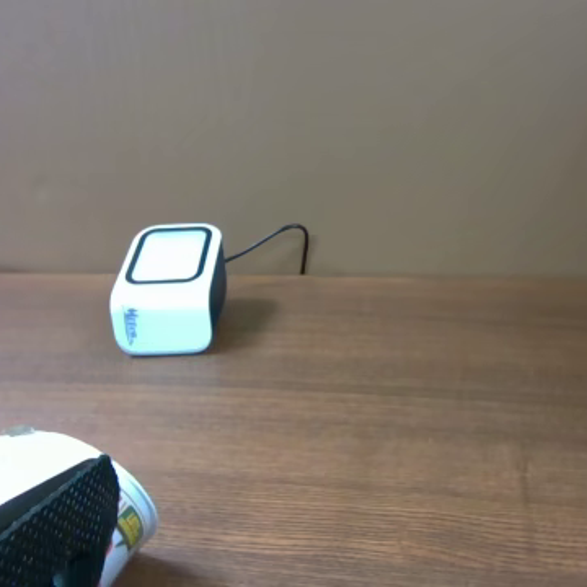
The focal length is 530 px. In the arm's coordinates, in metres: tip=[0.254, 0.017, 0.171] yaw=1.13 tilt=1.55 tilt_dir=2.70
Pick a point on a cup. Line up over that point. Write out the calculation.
Cup: pixel (18, 473)
Spot straight below the gripper: below the picture
Error right in the picture ~ -0.162 m
Error up in the picture ~ 0.106 m
Picture right, in the arm's axes = (cos(yaw), sin(yaw)) = (cos(1.13), sin(1.13)) = (0.427, 0.904)
Picture up, in the arm's axes = (-sin(yaw), cos(yaw)) = (-0.904, 0.427)
Move = error right * picture right + error up * picture up = -0.162 * (0.427, 0.904) + 0.106 * (-0.904, 0.427) = (-0.165, -0.101) m
New position = tip + move = (0.254, 0.017) + (-0.165, -0.101) = (0.089, -0.084) m
Distance to move = sqrt((-0.165)**2 + (-0.101)**2) = 0.193 m
Lined up to begin with (within 0.02 m)? 0.193 >= 0.02, so no
